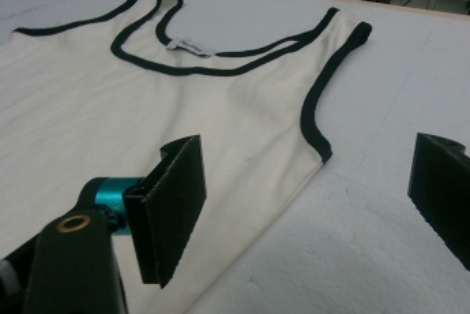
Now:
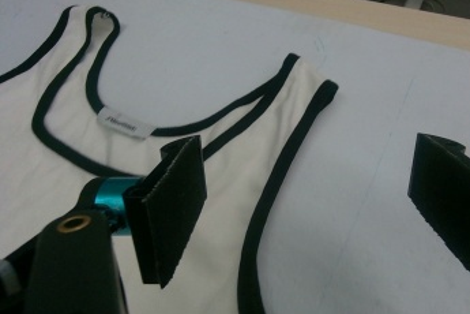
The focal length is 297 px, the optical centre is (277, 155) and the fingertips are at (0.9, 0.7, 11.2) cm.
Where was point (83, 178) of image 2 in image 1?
[158, 77]
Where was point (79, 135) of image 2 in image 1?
[152, 56]
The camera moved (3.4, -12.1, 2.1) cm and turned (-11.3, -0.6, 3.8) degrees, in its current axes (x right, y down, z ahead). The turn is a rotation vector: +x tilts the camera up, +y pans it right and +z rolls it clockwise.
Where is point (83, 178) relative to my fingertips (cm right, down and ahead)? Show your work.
Match in image 1: (158, 77)
Lens distortion: small
With the camera's turn undone = (158, 77) rotated by (11.3, 0.6, -3.8) degrees = (146, 19)
Parallax in y = 19 − 178 = -159 px
Pixels from centre = 19 − 155 = -136 px
Depth = (focal length × move down − pixels from centre × move ahead) ÷ parallax = (297 × (-12.1) − (-136) × 2.1) ÷ (-159) = (-3593.7 − (-285.6)) ÷ (-159) = -3308.1 ÷ (-159) = 20.8 cm
Right of the camera = (x − centre x) × depth ÷ focal length = (83 − 277) × 20.8 ÷ 297 = -13.6 cm
Down from the camera = (y − centre y) × depth ÷ focal length = (178 − 155) × 20.8 ÷ 297 = 1.6 cm
From the fingertips = (right, down, depth) − fingertips = (-13.6, 1.6, 20.8) − (0.9, 0.7, 11.2) = (-14.5, 0.9, 9.6) cm
Between the fingers? no
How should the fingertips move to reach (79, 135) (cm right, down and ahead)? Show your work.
Match in image 1: (152, 56)
Lens distortion: small
With the camera's turn undone = (152, 56) rotated by (11.3, 0.6, -3.8) degrees = (136, -4)
Parallax in y = -4 − 135 = -139 px
Pixels from centre = -4 − 155 = -159 px
Depth = (focal length × move down − pixels from centre × move ahead) ÷ parallax = (297 × (-12.1) − (-159) × 2.1) ÷ (-139) = (-3593.7 − (-333.9)) ÷ (-139) = -3259.8 ÷ (-139) = 23.5 cm
Right of the camera ≈ -15.8 cm
Down from the camera ≈ -1.5 cm
From the fingertips = (right, down, depth) − fingertips = (-15.8, -1.5, 23.5) − (0.9, 0.7, 11.2) = (-16.7, -2.2, 12.3) cm
Between the fingers? no
